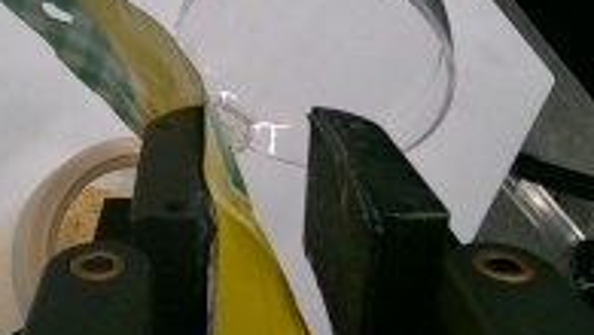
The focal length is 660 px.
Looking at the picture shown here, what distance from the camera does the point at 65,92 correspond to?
29.6 centimetres

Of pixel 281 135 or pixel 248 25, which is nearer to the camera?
pixel 248 25

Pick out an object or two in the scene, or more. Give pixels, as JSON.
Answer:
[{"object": "bowl", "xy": [65, 232]}]

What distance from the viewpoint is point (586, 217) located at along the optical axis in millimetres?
1594

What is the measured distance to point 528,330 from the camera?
6.9 cm

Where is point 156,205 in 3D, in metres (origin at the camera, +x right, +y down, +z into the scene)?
(-0.017, 0.005, 0.081)

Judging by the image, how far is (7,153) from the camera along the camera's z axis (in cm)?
27.4

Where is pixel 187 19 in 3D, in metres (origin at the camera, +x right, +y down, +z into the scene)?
(-0.031, -0.042, 0.183)

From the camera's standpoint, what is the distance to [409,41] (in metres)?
0.18

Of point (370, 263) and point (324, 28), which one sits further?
point (324, 28)

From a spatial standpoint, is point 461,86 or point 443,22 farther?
point 461,86

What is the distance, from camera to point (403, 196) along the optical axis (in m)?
0.08

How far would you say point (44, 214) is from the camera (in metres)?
0.19

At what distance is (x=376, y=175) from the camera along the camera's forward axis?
0.294 feet

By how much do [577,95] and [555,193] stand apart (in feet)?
0.82

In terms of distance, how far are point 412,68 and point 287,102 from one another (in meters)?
0.04

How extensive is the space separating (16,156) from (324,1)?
0.547ft

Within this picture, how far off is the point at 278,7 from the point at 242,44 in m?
0.02
